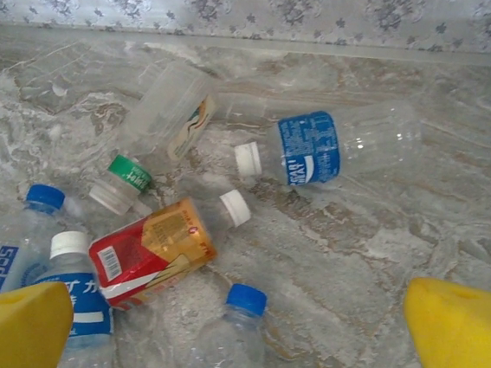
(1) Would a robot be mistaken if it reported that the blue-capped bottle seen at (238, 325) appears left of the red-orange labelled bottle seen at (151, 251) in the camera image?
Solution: yes
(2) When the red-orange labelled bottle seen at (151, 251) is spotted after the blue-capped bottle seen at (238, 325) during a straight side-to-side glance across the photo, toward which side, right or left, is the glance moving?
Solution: left
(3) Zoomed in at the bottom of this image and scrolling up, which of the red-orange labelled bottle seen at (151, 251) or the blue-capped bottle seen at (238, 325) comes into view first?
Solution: the blue-capped bottle
